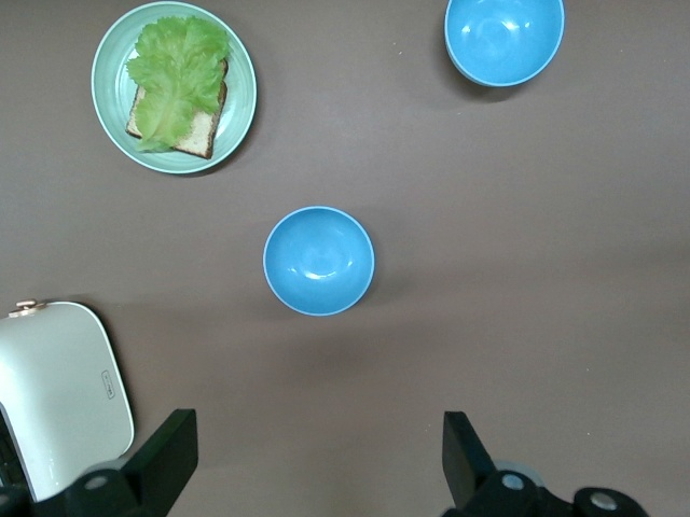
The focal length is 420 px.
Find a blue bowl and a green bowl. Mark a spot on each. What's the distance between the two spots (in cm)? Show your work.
Blue bowl: at (317, 252), depth: about 55.1 cm
Green bowl: at (113, 91), depth: about 52.5 cm
Offset across the image: about 32.8 cm
Depth offset = 55.1 - 52.5 = 2.6 cm
Distance = sqrt(offset across the image^2 + depth offset^2) = sqrt(32.8^2 + 2.6^2) = 32.9 cm
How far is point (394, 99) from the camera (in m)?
0.533
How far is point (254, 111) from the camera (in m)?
0.537
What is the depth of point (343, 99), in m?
0.534
